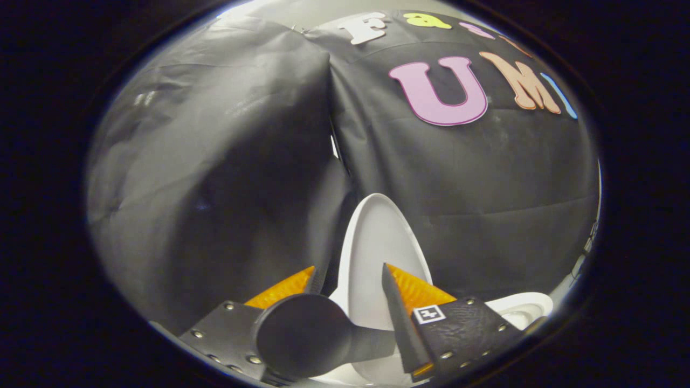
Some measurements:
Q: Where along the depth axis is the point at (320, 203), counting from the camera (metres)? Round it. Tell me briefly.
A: Estimated at 0.46 m.
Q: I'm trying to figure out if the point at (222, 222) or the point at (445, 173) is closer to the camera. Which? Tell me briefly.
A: The nearer one is the point at (222, 222).
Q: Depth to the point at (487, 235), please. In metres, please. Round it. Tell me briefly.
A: Around 0.48 m.
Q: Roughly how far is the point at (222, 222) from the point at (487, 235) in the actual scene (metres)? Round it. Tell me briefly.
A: Looks like 0.77 m.
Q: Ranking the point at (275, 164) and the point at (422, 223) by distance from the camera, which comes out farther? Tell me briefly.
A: I'd go with the point at (422, 223).
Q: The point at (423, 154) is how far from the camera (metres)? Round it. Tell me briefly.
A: 0.55 m from the camera.
